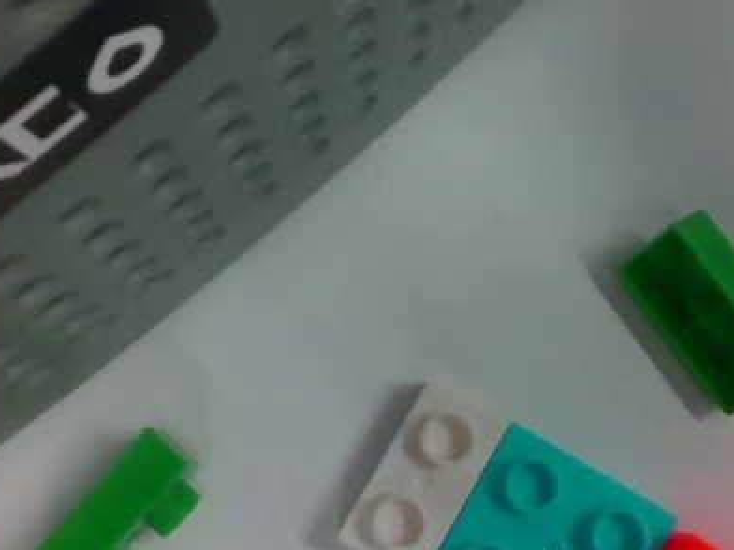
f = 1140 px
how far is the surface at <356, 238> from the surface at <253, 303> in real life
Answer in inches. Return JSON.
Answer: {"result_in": 0.9}
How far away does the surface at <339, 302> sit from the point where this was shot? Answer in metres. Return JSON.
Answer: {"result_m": 0.202}
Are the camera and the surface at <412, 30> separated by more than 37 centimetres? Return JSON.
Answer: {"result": false}
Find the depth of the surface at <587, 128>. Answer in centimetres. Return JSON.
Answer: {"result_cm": 20.8}
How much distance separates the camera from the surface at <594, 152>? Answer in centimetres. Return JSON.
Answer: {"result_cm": 20.7}
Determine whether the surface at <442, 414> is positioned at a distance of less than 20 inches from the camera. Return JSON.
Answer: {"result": true}
